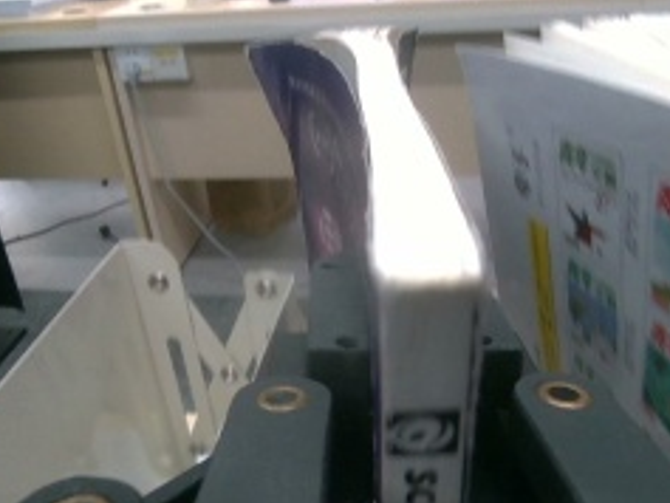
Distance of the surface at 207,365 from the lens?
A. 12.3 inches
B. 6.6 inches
A
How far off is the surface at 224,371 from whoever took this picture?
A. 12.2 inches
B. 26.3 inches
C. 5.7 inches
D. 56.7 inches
A
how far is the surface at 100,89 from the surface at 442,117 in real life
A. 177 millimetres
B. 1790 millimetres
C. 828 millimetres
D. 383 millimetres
C
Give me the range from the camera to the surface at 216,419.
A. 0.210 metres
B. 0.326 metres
B
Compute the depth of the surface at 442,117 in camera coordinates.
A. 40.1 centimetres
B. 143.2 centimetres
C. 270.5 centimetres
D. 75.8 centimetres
B
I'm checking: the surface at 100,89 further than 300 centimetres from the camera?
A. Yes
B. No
B
